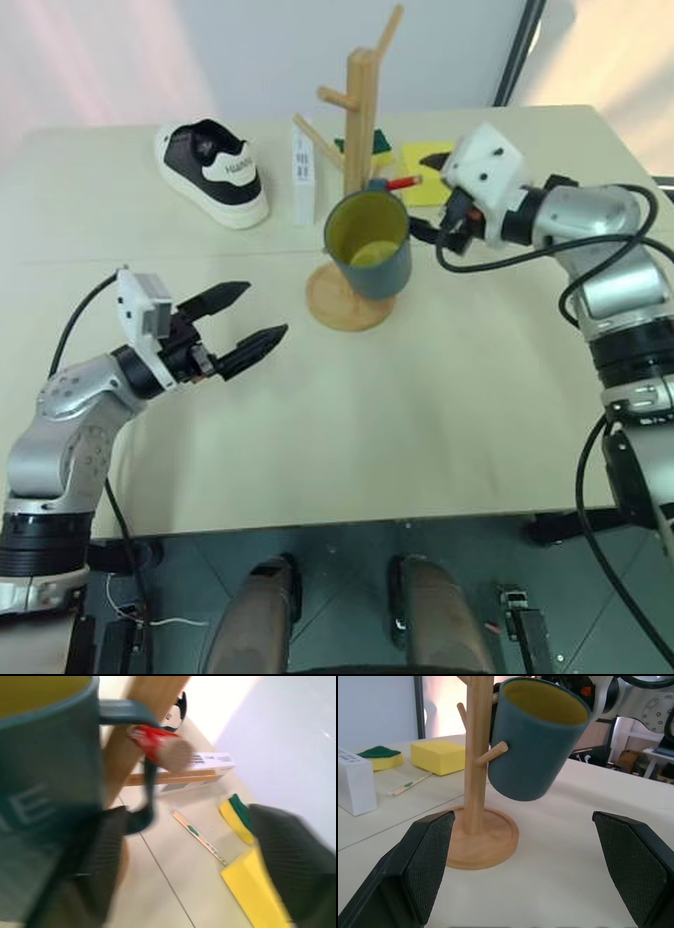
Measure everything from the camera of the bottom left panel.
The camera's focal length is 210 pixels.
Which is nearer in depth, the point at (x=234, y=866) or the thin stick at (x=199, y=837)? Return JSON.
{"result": "point at (x=234, y=866)"}
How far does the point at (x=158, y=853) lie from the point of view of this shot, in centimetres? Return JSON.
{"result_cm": 28.0}
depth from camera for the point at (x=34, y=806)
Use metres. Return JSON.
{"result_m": 0.060}
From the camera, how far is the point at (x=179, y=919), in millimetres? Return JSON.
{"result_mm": 234}
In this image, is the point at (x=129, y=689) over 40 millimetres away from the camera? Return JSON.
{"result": true}
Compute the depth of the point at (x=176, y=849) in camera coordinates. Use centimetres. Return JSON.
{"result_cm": 30.1}
